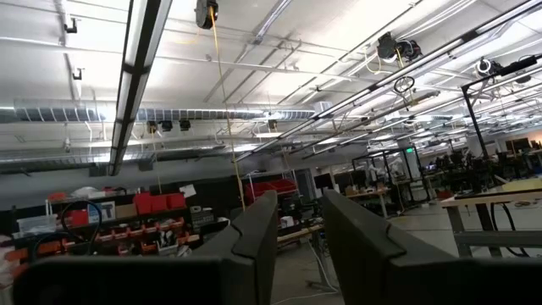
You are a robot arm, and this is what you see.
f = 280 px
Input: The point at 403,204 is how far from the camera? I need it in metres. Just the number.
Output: 6.245
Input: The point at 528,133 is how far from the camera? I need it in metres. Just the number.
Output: 4.527
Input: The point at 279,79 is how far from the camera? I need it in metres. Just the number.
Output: 3.912
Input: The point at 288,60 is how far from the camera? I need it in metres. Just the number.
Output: 3.472
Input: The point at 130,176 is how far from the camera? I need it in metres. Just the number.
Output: 4.714
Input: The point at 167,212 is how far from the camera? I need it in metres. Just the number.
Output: 2.366
